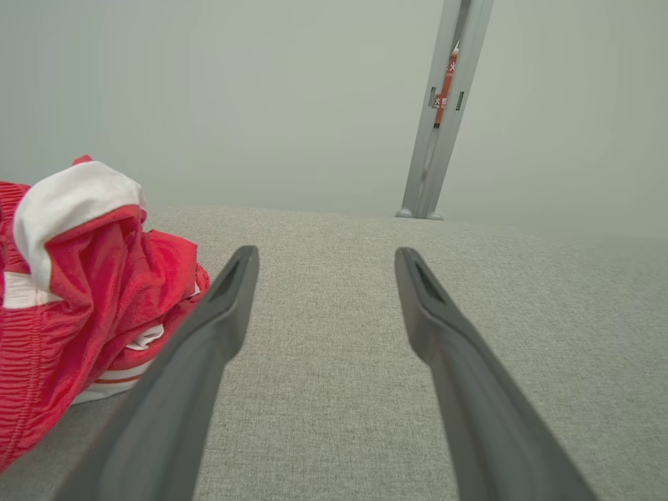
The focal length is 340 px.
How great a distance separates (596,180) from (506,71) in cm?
32.7

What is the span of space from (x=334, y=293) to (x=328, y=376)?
84mm

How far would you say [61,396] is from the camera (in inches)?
6.25

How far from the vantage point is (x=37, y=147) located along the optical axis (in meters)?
0.670

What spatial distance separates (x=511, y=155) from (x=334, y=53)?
413 millimetres

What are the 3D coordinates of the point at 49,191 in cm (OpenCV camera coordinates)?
(-13.6, -2.8, 15.2)

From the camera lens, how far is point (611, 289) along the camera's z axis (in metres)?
0.359

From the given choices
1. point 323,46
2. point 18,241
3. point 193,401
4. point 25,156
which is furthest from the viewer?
point 25,156

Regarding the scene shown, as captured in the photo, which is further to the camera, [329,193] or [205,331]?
[329,193]

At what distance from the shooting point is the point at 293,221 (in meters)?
0.424

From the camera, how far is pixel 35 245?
14.1 cm

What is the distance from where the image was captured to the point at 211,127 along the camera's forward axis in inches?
26.30

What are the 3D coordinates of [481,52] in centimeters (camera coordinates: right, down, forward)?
(26.4, -35.6, 60.9)

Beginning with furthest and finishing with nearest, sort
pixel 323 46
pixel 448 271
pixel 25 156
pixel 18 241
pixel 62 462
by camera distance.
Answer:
pixel 25 156
pixel 323 46
pixel 448 271
pixel 62 462
pixel 18 241

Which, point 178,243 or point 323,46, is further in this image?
point 323,46

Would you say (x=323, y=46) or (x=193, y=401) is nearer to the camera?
(x=193, y=401)

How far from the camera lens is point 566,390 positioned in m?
0.247

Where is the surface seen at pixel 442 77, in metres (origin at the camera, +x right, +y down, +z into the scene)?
(0.203, -0.324, 0.635)

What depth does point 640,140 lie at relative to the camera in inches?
27.48

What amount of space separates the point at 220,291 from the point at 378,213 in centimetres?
71.3

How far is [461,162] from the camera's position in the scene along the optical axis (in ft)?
2.365

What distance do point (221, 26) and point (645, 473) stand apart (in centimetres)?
75.1

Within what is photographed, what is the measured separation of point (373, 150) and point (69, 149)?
641 millimetres
